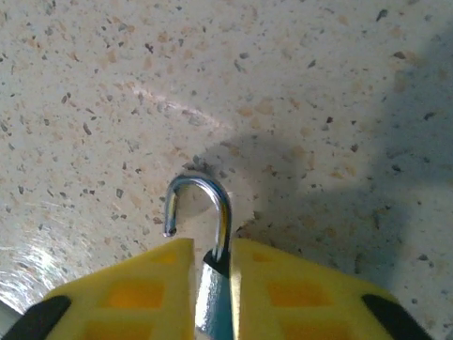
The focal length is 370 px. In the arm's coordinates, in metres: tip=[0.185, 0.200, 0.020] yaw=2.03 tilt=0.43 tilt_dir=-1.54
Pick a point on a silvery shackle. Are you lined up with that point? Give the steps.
Silvery shackle: pixel (223, 216)
Going straight down, the gripper lands at: (225, 238)
Gap right in the image ≈ 0.000 m
Gap up in the image ≈ 0.006 m
Image right, in the arm's axes = (cos(yaw), sin(yaw)) = (cos(2.03), sin(2.03)) = (-0.443, 0.896)
Image up, in the arm's axes = (-sin(yaw), cos(yaw)) = (-0.896, -0.443)
Move = gap right * image right + gap up * image up = 0.000 * (-0.443, 0.896) + 0.006 * (-0.896, -0.443) = (-0.005, -0.003) m
New position = tip + move = (0.185, 0.200) + (-0.005, -0.003) = (0.180, 0.197) m
Length of the move = sqrt((-0.005)^2 + (-0.003)^2) = 0.006 m
Lined up (within 0.02 m)? 0.006 < 0.02, so yes
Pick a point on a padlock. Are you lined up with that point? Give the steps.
Padlock: pixel (212, 309)
Going straight down, the gripper lands at: (225, 238)
Gap right in the image ≈ 0.000 m
Gap up in the image ≈ -0.019 m
Image right, in the arm's axes = (cos(yaw), sin(yaw)) = (cos(2.03), sin(2.03)) = (-0.443, 0.896)
Image up, in the arm's axes = (-sin(yaw), cos(yaw)) = (-0.896, -0.443)
Move = gap right * image right + gap up * image up = 0.000 * (-0.443, 0.896) + (-0.019) * (-0.896, -0.443) = (0.017, 0.008) m
New position = tip + move = (0.185, 0.200) + (0.017, 0.008) = (0.202, 0.208) m
Length of the move = sqrt(0.017^2 + 0.008^2) = 0.019 m
Lined up (within 0.02 m)? 0.019 < 0.02, so yes
